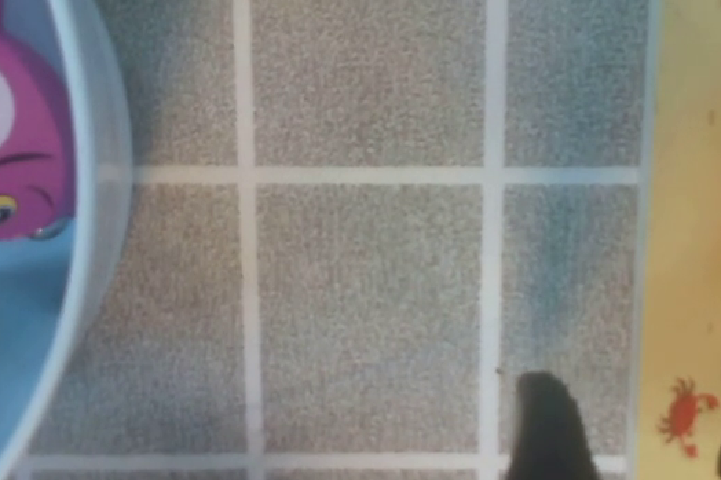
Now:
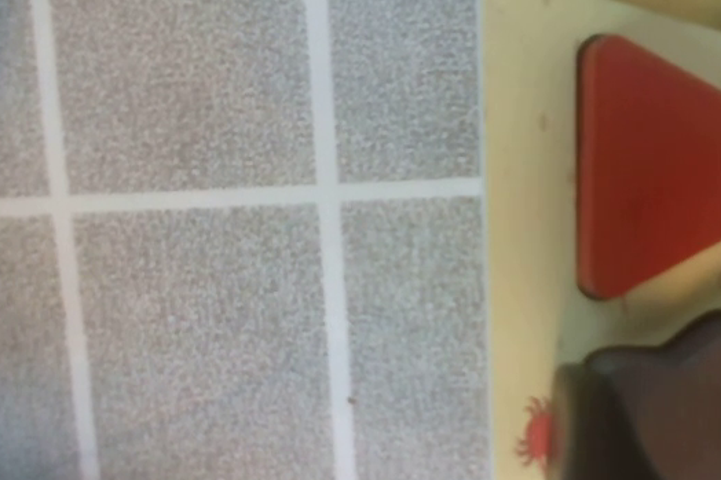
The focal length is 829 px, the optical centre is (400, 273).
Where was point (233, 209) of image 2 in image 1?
[402, 186]
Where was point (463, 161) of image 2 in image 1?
[623, 151]
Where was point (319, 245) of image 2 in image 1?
[481, 224]
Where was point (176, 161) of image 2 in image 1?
[354, 139]
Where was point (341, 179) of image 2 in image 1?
[507, 163]
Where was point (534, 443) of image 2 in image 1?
[677, 422]
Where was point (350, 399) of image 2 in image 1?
[498, 370]
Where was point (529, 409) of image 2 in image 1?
[674, 389]
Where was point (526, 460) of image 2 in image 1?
[668, 437]
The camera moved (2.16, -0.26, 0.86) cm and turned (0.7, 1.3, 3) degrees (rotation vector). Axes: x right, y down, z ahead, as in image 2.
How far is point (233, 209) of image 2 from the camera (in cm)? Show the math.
Match in image 1: (402, 186)
Lens distortion: small
With the camera's turn undone = (402, 186) rotated by (-0.7, -1.3, -3) degrees = (379, 197)
Parallax in x = 379 − 233 = 146 px
Pixels from centre = 379 − 400 = -21 px
Depth = (focal length × move right − pixels from centre × move ahead) ÷ parallax = (829 × 2.16 − (-21) × 0.86) ÷ 146 = (1790.64 − (-18.06)) ÷ 146 = 1808.7 ÷ 146 = 12.4 cm
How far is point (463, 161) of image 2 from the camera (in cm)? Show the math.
Match in image 1: (623, 151)
Lens distortion: small
With the camera's turn undone = (623, 151) rotated by (-0.7, -1.3, -3) degrees = (596, 151)
Parallax in x = 596 − 463 = 133 px
Pixels from centre = 596 − 400 = 196 px
Depth = (focal length × move right − pixels from centre × move ahead) ÷ parallax = (829 × 2.16 − 196 × 0.86) ÷ 133 = (1790.64 − 168.56) ÷ 133 = 1622.08 ÷ 133 = 12.2 cm
